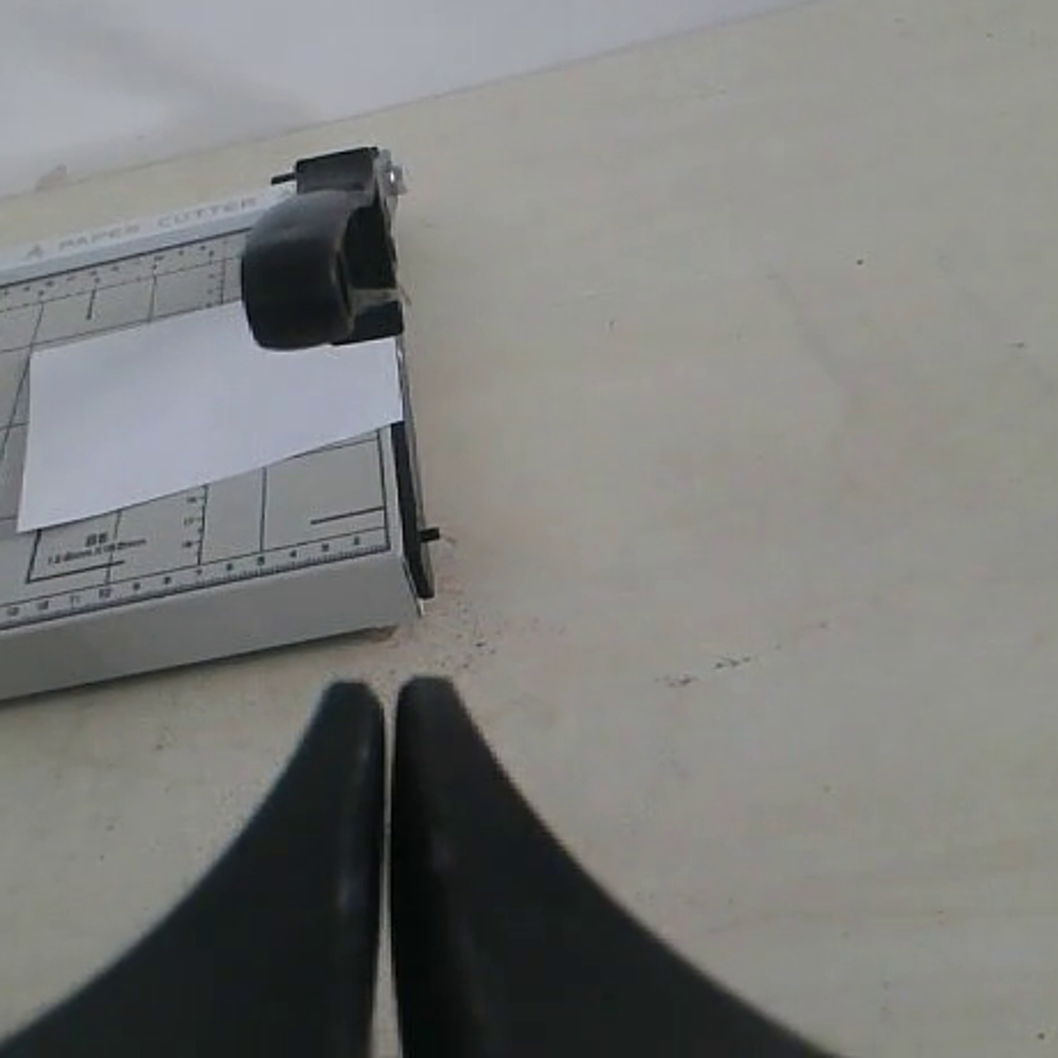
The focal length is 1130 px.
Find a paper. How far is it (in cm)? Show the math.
Position in the image: (159, 408)
Edges: (29, 442), (394, 349)
Apparent size = sqrt((394 - 29)^2 + (442 - 349)^2) = 377 px
Real size ≈ 13.7 cm
Depth = focal length * real size / apparent size = 1130 * 13.7 / 377 = 41.1 cm
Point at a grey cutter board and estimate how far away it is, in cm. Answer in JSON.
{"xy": [272, 557], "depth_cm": 34.2}
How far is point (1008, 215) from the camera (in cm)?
43.2
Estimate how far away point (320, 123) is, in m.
0.62
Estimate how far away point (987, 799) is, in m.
0.28
